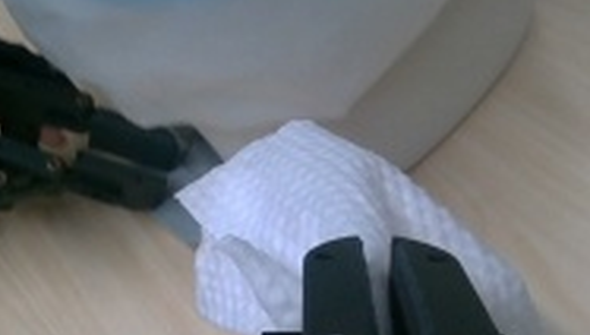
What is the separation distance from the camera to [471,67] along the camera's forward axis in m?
0.293

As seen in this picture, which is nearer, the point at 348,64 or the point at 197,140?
the point at 348,64

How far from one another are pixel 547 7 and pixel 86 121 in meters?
0.223

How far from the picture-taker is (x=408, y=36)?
0.728ft

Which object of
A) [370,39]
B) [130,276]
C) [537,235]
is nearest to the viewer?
[370,39]

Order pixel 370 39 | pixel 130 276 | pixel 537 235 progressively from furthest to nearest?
pixel 130 276, pixel 537 235, pixel 370 39

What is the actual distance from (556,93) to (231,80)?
6.33 inches

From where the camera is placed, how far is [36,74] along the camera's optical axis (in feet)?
1.047

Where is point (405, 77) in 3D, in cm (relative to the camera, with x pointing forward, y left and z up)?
(26.6, -4.2, 3.4)

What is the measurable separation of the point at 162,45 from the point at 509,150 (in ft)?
0.521

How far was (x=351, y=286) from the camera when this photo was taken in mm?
89

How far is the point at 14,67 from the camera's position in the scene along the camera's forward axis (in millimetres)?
317

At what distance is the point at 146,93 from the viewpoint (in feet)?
0.752

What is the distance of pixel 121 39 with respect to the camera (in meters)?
0.209

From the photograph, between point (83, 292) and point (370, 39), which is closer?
point (370, 39)

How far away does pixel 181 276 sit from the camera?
0.306 m

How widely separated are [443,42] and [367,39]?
0.226ft

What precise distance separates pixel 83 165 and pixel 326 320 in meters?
0.235

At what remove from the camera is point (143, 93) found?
230 millimetres

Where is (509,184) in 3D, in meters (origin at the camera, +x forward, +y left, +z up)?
(0.283, -0.089, -0.007)

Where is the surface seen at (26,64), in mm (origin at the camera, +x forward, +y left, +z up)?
(317, 121, 46)

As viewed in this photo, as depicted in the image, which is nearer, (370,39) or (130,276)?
(370,39)

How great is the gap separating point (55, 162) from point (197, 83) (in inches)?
4.13
